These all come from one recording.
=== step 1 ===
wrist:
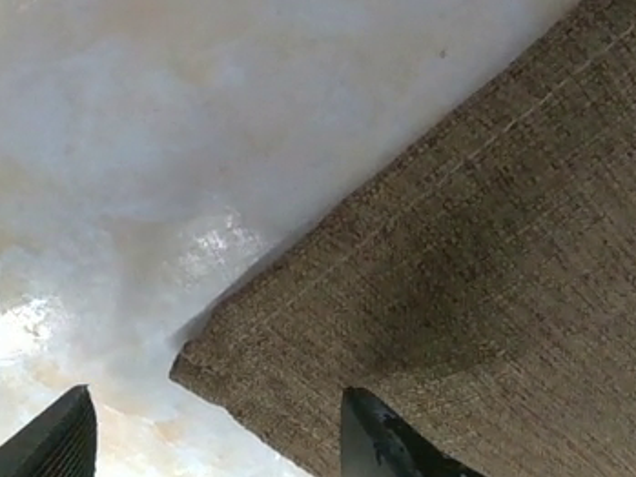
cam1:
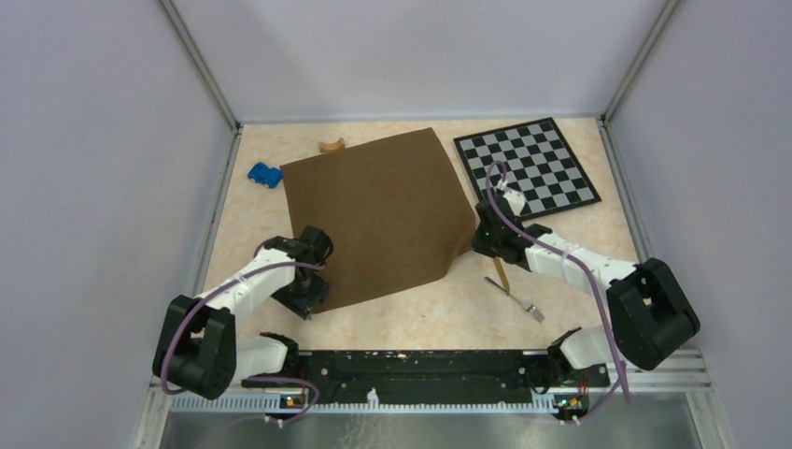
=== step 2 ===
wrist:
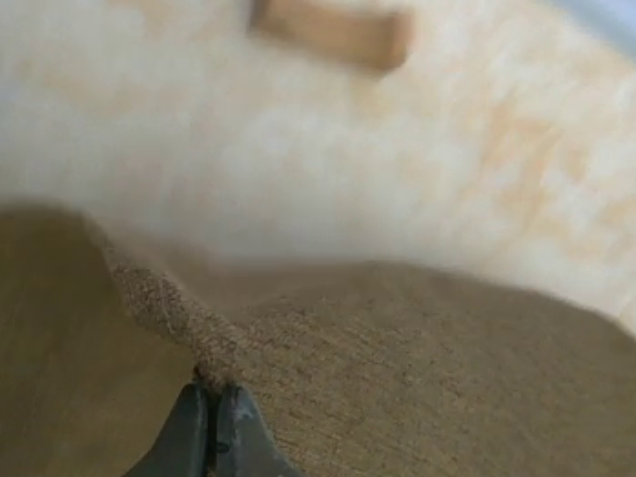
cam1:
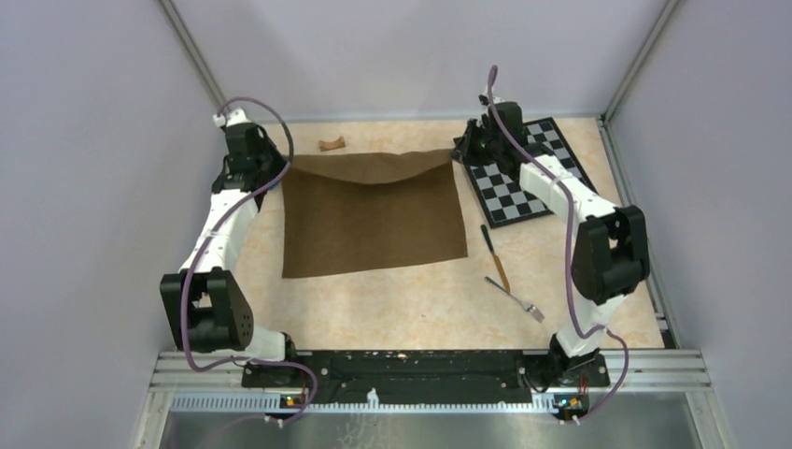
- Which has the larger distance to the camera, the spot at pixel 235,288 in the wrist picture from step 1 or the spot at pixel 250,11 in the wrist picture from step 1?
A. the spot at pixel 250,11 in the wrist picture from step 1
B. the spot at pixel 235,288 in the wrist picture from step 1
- B
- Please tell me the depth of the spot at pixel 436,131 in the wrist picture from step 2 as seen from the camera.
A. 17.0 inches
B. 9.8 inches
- A
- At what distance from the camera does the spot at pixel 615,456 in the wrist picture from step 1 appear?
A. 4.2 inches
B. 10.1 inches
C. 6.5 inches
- C
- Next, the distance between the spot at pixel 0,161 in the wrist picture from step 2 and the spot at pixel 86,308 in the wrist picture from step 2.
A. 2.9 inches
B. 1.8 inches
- A
